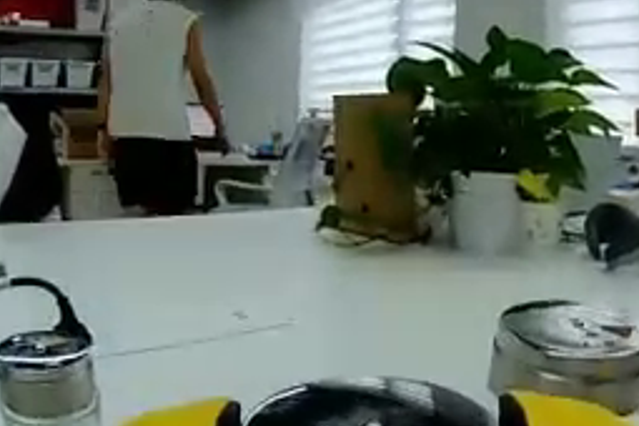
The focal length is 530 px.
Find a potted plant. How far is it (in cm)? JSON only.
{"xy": [499, 114], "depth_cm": 78.7}
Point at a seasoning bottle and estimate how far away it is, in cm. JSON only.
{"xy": [48, 399], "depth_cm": 16.2}
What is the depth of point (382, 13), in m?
3.607
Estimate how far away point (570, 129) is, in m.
0.808
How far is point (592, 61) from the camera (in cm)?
235.5
